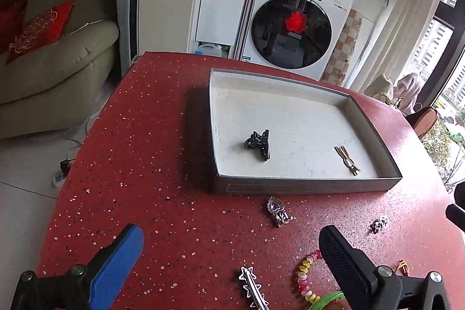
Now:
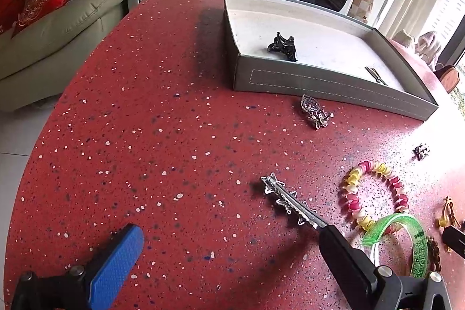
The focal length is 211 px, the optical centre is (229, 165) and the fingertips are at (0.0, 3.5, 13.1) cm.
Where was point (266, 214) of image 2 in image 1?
[235, 296]
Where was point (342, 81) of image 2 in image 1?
[305, 183]
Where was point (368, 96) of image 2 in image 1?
[329, 188]
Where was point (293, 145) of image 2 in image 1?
[258, 243]
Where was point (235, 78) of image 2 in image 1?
[214, 187]
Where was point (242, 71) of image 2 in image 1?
[220, 184]
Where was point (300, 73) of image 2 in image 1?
[268, 183]
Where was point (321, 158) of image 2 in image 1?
[280, 251]
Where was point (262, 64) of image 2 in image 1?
[236, 179]
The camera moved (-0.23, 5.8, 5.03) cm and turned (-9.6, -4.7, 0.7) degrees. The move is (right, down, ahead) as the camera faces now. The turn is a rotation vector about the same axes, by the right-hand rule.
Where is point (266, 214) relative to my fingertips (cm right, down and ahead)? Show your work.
Same point in image 1: (235, 296)
Lens distortion: too large to triangulate
Depth ≈ 12.6 cm
Right of the camera = (x − centre x) × depth ÷ focal length = (266 − 229) × 12.6 ÷ 211 = 2.2 cm
Down from the camera = (y − centre y) × depth ÷ focal length = (214 − 165) × 12.6 ÷ 211 = 2.9 cm
Offset = (right, down, depth) − fingertips = (2.2, 2.9, 12.6) − (0.0, 3.5, 13.1) = (2.2, -0.6, -0.5) cm
Between the fingers? maybe
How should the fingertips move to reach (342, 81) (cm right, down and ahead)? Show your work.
Same point in image 1: (305, 183)
Lens distortion: too large to triangulate
Depth ≈ 15.8 cm
Right of the camera ≈ 10.1 cm
Down from the camera ≈ -7.5 cm
Offset = (right, down, depth) − fingertips = (10.1, -7.5, 15.8) − (0.0, 3.5, 13.1) = (10.1, -11.0, 2.7) cm
Between the fingers? no
